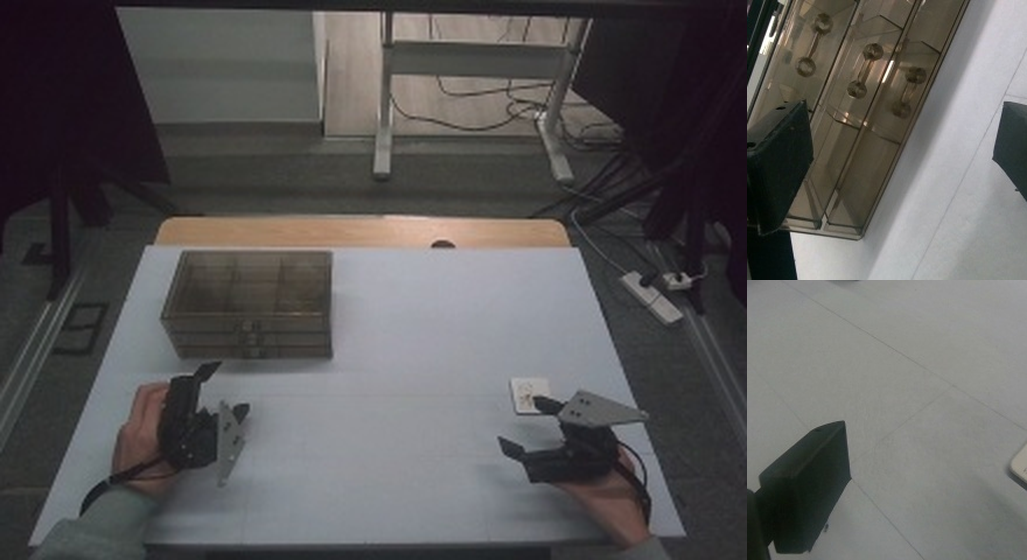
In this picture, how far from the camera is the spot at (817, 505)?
3.1 inches
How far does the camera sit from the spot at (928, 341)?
8.5 inches
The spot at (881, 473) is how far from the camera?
5.6 inches
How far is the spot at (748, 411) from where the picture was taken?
7.5 inches
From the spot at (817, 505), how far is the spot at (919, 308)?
9.0 inches
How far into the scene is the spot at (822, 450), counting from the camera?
3.1 inches
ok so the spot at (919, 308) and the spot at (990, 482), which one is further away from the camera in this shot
the spot at (919, 308)
